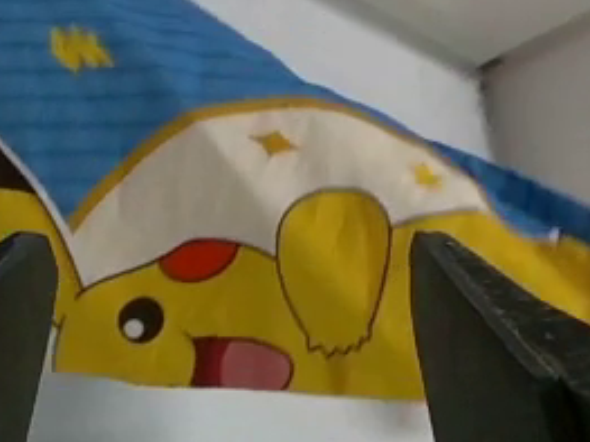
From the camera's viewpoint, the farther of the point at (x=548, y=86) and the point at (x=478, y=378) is the point at (x=548, y=86).
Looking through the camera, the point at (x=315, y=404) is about 63 centimeters away.
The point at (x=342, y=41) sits 80 centimeters from the camera.
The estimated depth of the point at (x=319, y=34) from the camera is 77 centimeters.
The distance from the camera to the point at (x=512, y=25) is 95 centimeters.
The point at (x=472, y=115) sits 95 centimeters from the camera.
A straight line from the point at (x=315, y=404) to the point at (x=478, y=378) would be 54 centimeters long.
